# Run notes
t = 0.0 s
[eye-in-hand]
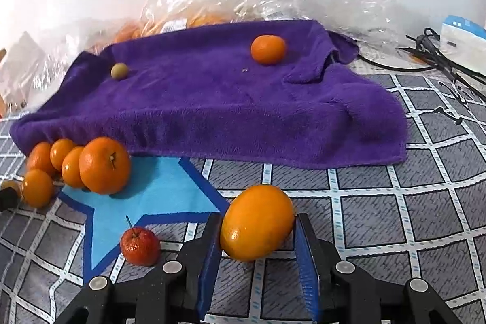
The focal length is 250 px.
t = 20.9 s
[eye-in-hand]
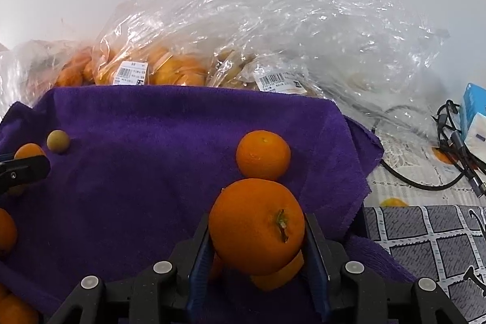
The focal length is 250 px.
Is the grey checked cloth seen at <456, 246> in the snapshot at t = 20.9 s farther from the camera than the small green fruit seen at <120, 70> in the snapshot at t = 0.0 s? nope
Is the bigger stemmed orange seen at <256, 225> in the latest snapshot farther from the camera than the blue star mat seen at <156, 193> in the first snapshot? nope
